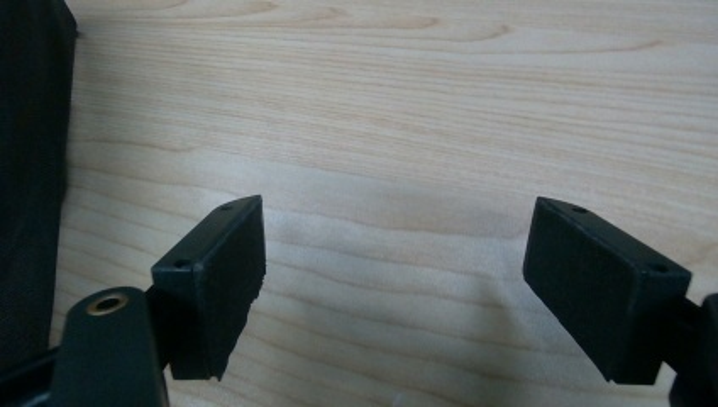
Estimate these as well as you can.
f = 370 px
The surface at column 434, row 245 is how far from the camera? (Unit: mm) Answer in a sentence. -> Relative to the camera, the surface at column 434, row 245 sits at a depth of 122 mm.
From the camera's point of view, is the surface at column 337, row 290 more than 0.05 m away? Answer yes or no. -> yes
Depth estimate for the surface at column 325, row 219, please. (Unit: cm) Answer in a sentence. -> From the viewpoint of this photo, the surface at column 325, row 219 is 12.9 cm away.
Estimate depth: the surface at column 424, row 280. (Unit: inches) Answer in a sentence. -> From where the picture was taken, the surface at column 424, row 280 is about 4.6 in away.
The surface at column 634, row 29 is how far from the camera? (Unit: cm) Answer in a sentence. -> Relative to the camera, the surface at column 634, row 29 sits at a depth of 16.7 cm.
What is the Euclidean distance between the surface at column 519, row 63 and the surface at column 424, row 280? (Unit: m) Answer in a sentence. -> Taking depth into account, the surface at column 519, row 63 and the surface at column 424, row 280 are 0.108 m apart.
